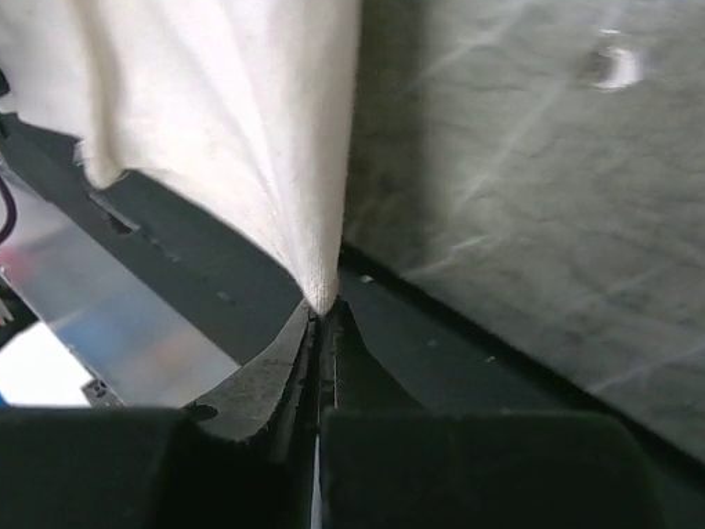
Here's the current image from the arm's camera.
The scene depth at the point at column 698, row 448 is 4.5 inches.
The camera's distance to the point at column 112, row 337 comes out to 18.8 inches.
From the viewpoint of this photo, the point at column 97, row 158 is 8.0 inches away.
